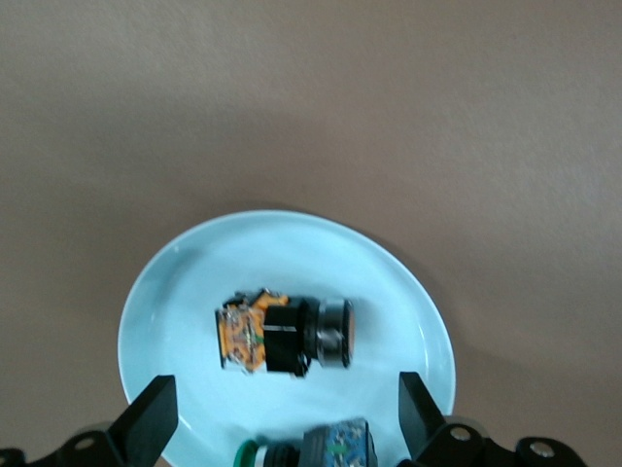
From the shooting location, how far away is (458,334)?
0.677 feet

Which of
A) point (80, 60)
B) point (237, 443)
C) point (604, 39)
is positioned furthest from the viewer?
point (237, 443)

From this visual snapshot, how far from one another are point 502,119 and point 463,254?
0.069 meters

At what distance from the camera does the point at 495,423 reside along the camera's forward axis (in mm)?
216

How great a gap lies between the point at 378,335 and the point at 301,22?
16.6 cm

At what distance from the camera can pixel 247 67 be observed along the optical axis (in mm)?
188

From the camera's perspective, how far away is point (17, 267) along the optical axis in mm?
230

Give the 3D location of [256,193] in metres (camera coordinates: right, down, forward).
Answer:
(-0.031, -0.024, 0.202)

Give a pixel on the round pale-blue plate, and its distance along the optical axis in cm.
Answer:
(184, 292), 21.8 cm

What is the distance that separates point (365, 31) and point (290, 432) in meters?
0.226

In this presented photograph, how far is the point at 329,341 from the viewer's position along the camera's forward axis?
0.182 m

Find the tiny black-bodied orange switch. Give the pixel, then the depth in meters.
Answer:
[285, 336], 0.183 meters

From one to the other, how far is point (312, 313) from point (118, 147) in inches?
5.47

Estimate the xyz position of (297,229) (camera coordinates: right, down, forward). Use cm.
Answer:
(-0.9, -0.5, 19.9)

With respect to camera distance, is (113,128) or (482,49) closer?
(482,49)

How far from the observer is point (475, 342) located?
0.206 meters

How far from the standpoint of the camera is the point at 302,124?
191 millimetres

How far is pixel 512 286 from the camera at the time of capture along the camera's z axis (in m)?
0.197
